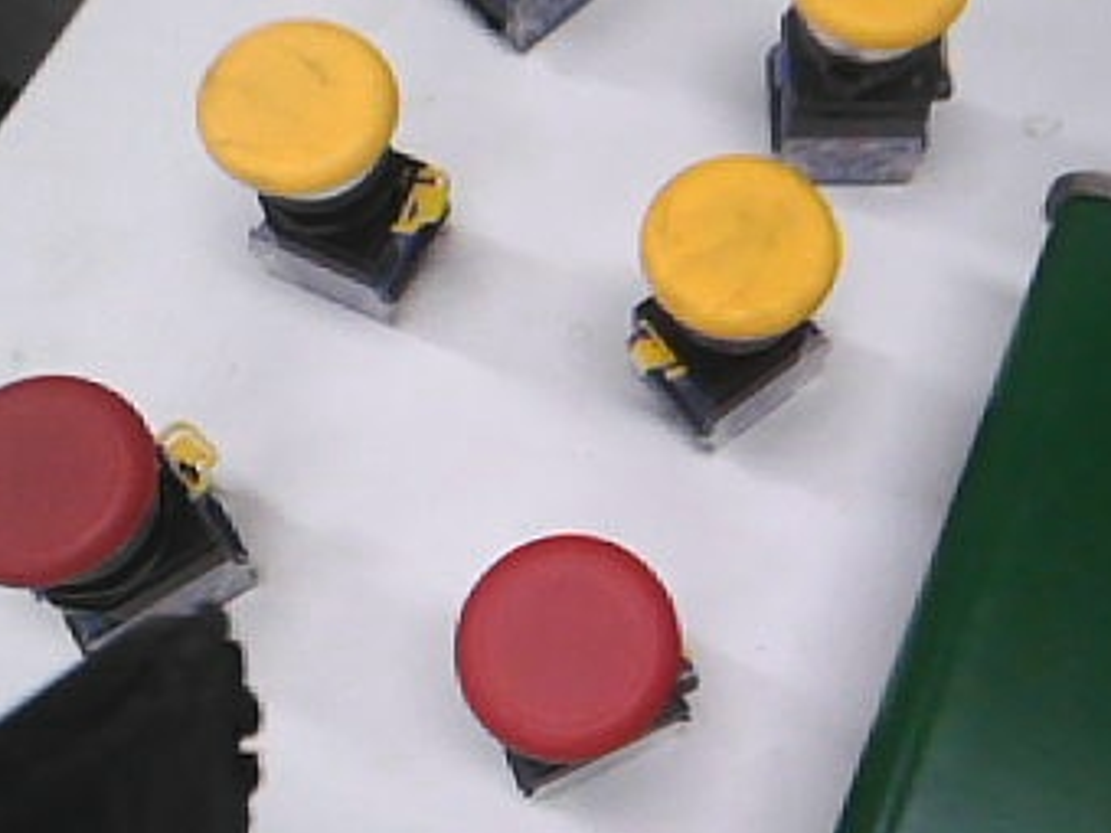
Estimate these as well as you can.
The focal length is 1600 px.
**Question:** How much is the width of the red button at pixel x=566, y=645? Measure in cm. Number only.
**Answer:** 3.8

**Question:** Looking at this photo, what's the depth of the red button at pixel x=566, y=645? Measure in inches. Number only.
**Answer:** 10.6

